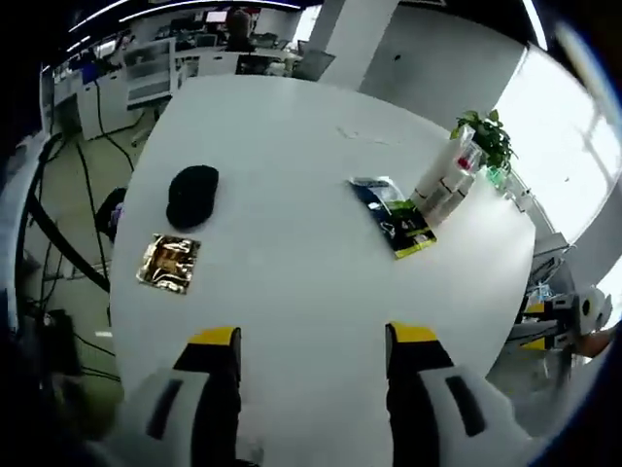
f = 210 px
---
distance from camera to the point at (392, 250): 28.5 cm.
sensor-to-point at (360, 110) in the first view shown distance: 67.3 cm.
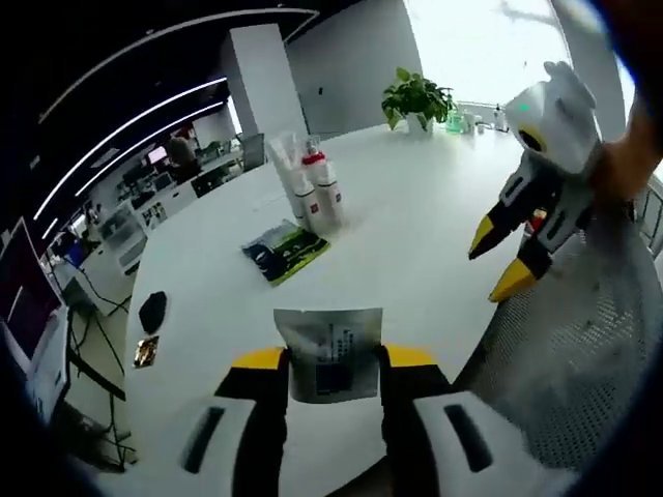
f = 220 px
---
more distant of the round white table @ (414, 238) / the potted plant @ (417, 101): The potted plant.
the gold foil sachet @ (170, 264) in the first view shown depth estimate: 18.3 cm.
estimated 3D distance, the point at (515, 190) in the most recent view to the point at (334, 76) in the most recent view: 337.8 cm.
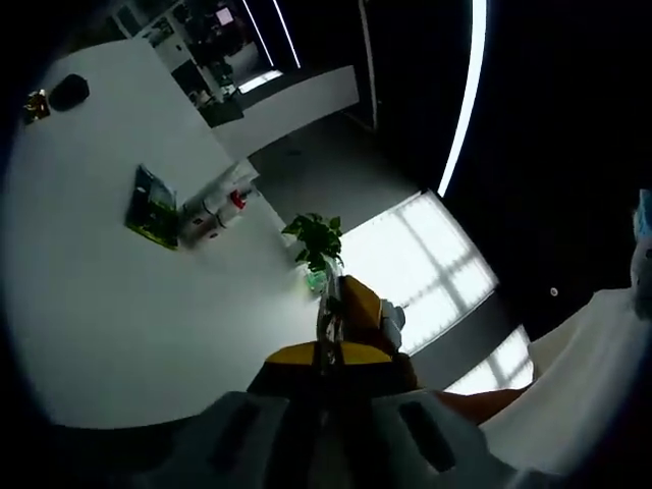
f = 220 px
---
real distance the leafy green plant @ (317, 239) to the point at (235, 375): 97.2 cm.
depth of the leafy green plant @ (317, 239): 121.8 cm.
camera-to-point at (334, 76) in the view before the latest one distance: 245.1 cm.
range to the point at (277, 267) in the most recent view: 92.2 cm.
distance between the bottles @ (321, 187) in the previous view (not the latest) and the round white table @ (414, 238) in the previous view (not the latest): 17.5 cm.
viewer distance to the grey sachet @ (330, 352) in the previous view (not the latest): 11.5 cm.
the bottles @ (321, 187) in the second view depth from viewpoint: 35.9 cm.
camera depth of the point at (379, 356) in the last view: 8.7 cm.
